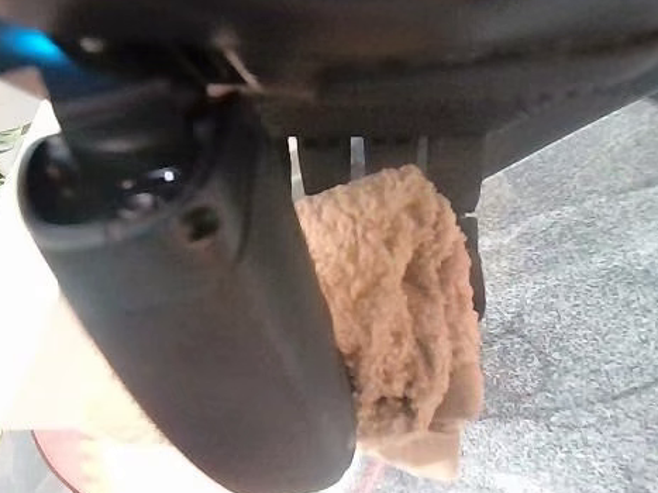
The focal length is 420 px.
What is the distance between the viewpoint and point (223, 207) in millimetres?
49

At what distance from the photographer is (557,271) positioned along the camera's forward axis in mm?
453

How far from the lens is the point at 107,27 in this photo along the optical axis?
0.047m

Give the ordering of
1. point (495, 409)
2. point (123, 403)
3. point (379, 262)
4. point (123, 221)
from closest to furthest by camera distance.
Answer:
point (123, 221) → point (379, 262) → point (123, 403) → point (495, 409)

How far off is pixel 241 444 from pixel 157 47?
0.057 metres

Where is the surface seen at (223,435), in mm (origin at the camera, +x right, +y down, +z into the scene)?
(-16, 29, 66)

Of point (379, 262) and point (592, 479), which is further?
point (592, 479)

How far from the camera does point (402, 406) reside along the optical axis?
0.275 ft

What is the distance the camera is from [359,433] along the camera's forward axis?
0.279ft

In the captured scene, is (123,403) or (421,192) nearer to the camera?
(421,192)

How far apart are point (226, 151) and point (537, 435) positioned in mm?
462

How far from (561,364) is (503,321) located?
7.4 centimetres

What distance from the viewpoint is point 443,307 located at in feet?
0.280

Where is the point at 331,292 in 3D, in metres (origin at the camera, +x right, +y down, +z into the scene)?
(0.001, 0.009, 0.085)

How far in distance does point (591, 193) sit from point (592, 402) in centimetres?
22.1

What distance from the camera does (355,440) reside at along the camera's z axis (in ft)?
0.275

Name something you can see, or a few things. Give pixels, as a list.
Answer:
- cloth [396, 299]

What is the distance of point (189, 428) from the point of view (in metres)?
0.064
